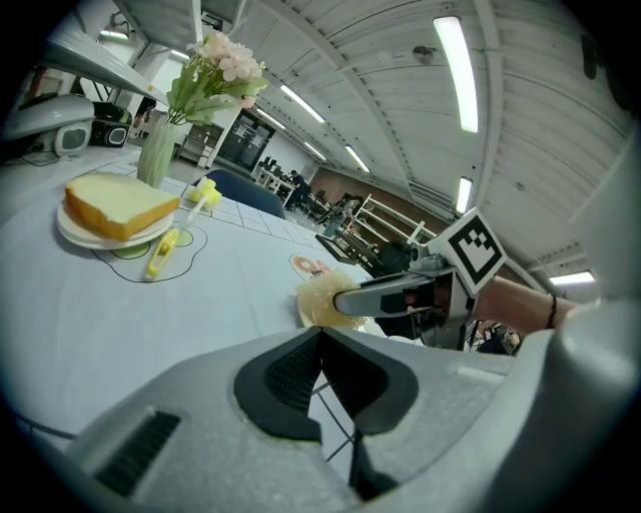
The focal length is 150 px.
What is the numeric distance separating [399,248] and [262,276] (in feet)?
8.838

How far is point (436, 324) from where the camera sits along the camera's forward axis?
0.130 meters

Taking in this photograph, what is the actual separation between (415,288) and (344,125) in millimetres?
4418

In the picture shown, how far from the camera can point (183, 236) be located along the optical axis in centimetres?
16.3

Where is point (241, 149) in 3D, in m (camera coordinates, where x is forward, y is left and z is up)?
(4.063, 2.556, 3.358)

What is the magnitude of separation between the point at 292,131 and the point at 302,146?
615 millimetres

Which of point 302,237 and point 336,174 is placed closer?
point 302,237

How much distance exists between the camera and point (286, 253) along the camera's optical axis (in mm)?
310

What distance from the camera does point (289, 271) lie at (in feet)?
0.858

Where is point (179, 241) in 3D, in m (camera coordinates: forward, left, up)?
(0.152, 0.180, 0.013)

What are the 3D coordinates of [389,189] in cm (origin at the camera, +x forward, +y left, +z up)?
(426.6, -214.3, 194.4)

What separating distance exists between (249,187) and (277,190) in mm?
4313

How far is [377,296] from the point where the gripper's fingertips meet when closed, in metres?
0.060

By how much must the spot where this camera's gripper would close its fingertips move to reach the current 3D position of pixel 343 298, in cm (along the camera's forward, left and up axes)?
(5.3, -1.8, 0.2)

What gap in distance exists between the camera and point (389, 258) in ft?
8.160

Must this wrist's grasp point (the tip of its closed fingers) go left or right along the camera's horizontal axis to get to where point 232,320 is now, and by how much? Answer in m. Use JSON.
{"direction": "left", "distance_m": 0.090}

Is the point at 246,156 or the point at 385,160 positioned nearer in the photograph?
the point at 385,160

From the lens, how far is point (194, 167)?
288.1 centimetres

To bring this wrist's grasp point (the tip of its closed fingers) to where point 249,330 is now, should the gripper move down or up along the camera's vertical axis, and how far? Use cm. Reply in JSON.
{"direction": "down", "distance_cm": 2.1}

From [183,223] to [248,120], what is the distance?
229.58 inches

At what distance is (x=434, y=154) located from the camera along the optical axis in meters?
2.177

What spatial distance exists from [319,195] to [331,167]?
1.233 meters

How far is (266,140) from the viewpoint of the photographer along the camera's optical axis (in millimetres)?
4191

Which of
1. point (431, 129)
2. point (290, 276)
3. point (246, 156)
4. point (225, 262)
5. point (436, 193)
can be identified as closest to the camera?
point (225, 262)

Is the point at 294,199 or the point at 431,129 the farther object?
the point at 294,199

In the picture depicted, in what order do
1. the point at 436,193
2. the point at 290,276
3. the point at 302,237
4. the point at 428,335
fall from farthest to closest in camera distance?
the point at 436,193, the point at 302,237, the point at 290,276, the point at 428,335

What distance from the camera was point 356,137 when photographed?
3341mm
